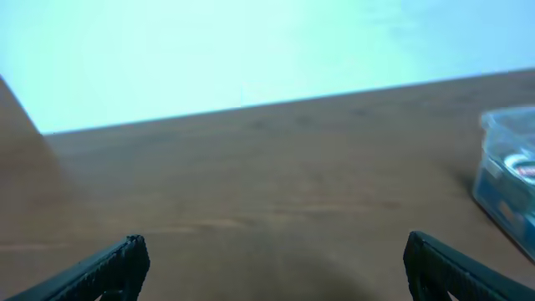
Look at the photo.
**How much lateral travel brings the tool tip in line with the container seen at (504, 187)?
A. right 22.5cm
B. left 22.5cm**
A. right 22.5cm

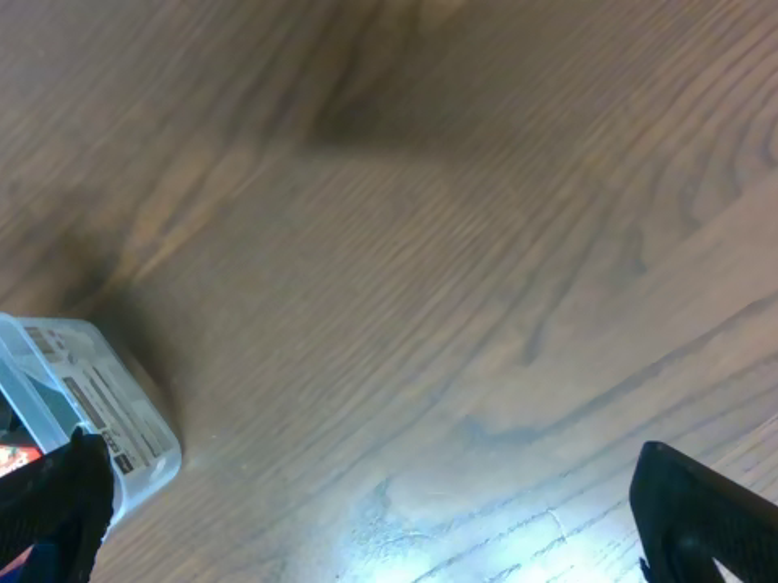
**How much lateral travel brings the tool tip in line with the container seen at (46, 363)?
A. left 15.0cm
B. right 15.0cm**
A. left 15.0cm

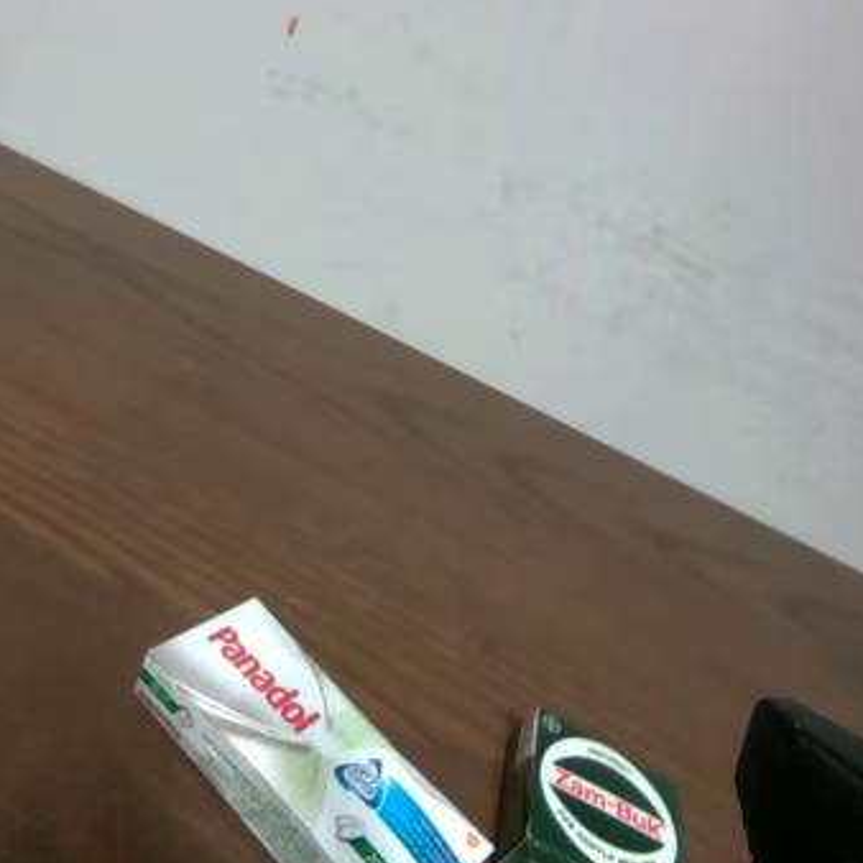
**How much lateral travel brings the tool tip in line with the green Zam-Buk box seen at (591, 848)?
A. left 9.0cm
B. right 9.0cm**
B. right 9.0cm

